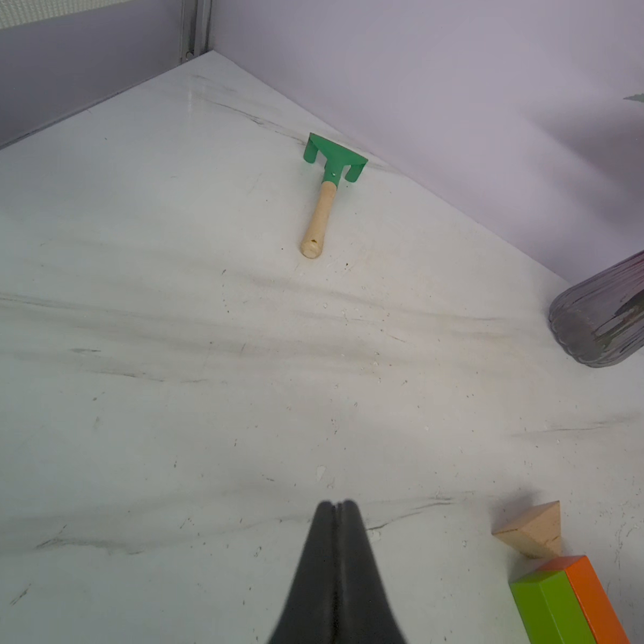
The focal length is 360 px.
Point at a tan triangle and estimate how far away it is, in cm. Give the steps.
Pixel: (533, 526)
Opposite edges: (492, 533), (560, 530)
Apparent span = sqrt((560 - 492)^2 + (533 - 530)^2) = 68 px
Physical span: about 5.1 cm
Distance from the camera = focal length * physical span / apparent span = 360 * 5.1 / 68 = 27.0 cm
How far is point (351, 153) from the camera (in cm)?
42.1
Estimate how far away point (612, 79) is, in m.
0.411
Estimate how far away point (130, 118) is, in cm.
37.5
